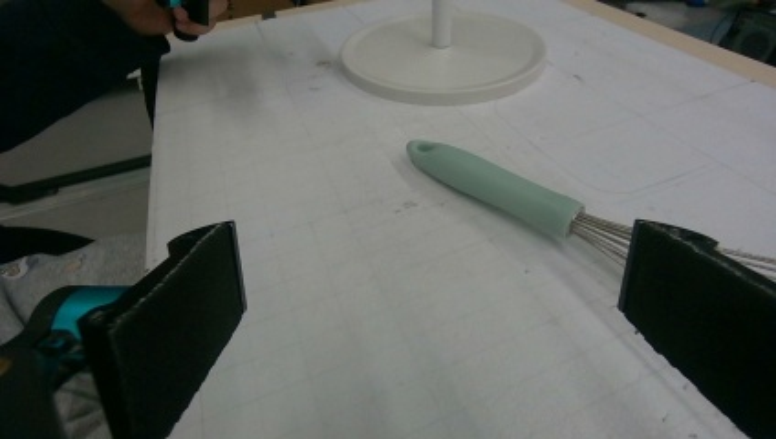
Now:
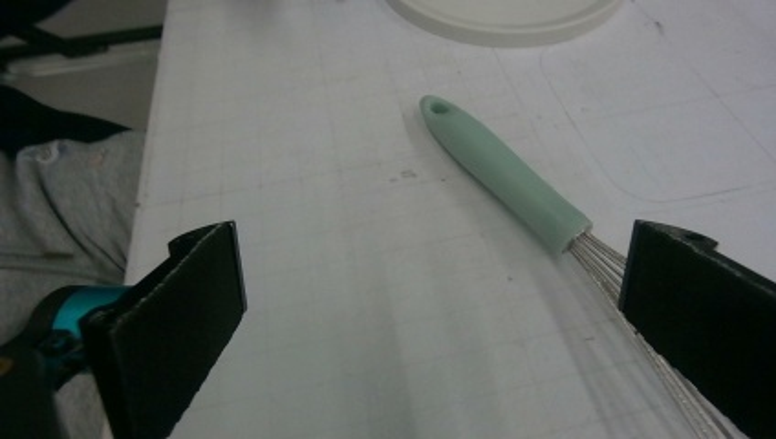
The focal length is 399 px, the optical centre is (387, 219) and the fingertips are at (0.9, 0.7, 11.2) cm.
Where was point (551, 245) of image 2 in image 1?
[555, 235]
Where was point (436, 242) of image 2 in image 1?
[451, 253]
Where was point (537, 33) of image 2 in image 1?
[487, 90]
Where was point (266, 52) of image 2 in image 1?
[255, 132]
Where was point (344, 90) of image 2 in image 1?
[334, 151]
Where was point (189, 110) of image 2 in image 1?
[190, 184]
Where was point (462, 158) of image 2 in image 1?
[455, 182]
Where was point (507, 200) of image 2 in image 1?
[505, 205]
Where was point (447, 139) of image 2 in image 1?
[438, 170]
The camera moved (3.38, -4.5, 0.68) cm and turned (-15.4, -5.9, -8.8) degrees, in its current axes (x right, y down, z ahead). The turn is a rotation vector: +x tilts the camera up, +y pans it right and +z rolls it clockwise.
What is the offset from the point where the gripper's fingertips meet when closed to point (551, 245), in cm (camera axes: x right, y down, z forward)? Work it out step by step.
Same point in image 1: (555, 235)
Lens distortion: small
Without the rotation = (555, 235) rotated by (15.4, 5.9, 8.8) degrees = (613, 156)
Parallax in y = 156 - 245 = -89 px
Pixels from centre = 156 - 219 = -63 px
Depth = (focal length * move down - pixels from centre * move ahead) / parallax = (399 * (-4.5) - (-63) * 0.68) / (-89) = (-1795.5 - (-42.84)) / (-89) = -1752.66 / (-89) = 19.7 cm
Right of the camera = (x - centre x) * depth / focal length = (551 - 387) * 19.7 / 399 = 8.1 cm
Down from the camera = (y - centre y) * depth / focal length = (245 - 219) * 19.7 / 399 = 1.3 cm
Offset = (right, down, depth) - fingertips = (8.1, 1.3, 19.7) - (0.9, 0.7, 11.2) = (7.2, 0.6, 8.5) cm
Between the fingers? no
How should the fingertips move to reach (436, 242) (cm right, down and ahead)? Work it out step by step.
Same point in image 1: (451, 253)
Lens distortion: small
Without the rotation = (451, 253) rotated by (15.4, 5.9, 8.8) degrees = (497, 158)
Parallax in y = 158 - 242 = -84 px
Pixels from centre = 158 - 219 = -61 px
Depth = (focal length * move down - pixels from centre * move ahead) / parallax = (399 * (-4.5) - (-61) * 0.68) / (-84) = (-1795.5 - (-41.48)) / (-84) = -1754.02 / (-84) = 20.9 cm
Right of the camera = (x - centre x) * depth / focal length = (436 - 387) * 20.9 / 399 = 2.6 cm
Down from the camera = (y - centre y) * depth / focal length = (242 - 219) * 20.9 / 399 = 1.2 cm
Offset = (right, down, depth) - fingertips = (2.6, 1.2, 20.9) - (0.9, 0.7, 11.2) = (1.7, 0.5, 9.7) cm
Between the fingers? no
